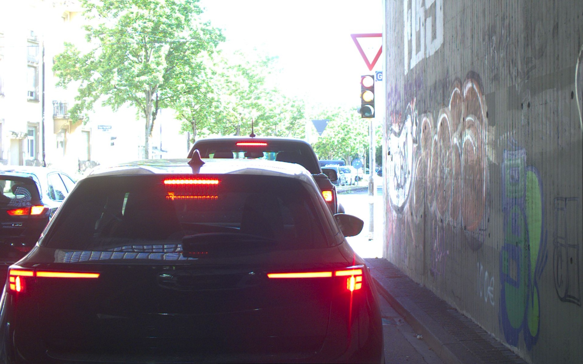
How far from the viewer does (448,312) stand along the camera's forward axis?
33.2 ft

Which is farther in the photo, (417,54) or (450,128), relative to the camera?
(417,54)

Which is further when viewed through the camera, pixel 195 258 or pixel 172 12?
pixel 172 12

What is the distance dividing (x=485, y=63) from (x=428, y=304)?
291cm

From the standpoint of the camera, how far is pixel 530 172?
24.5ft

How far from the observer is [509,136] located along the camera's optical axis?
26.7 feet

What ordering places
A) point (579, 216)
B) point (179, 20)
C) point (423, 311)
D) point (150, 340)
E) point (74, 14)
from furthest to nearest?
point (74, 14)
point (179, 20)
point (423, 311)
point (579, 216)
point (150, 340)

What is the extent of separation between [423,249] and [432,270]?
74cm

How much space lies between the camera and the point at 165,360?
4253mm

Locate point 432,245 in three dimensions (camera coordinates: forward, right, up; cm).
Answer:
(1194, 164, -77)

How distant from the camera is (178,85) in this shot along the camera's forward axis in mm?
60138

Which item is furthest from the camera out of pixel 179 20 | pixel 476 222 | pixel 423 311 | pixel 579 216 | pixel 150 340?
pixel 179 20

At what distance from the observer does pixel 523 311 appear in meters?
7.69

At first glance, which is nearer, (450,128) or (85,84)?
(450,128)

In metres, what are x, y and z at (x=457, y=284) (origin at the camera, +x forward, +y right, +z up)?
(10.34, 1.67, -1.05)

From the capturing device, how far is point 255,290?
4.35 metres

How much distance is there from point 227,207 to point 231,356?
0.73 m

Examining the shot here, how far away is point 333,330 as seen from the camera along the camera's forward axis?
173 inches

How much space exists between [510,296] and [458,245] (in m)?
2.32

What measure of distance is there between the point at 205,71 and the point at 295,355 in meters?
52.2

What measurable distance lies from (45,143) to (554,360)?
183 feet

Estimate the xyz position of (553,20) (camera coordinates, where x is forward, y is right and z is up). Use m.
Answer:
(6.84, 1.73, 1.03)

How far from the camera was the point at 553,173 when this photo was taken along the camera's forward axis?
6.88m
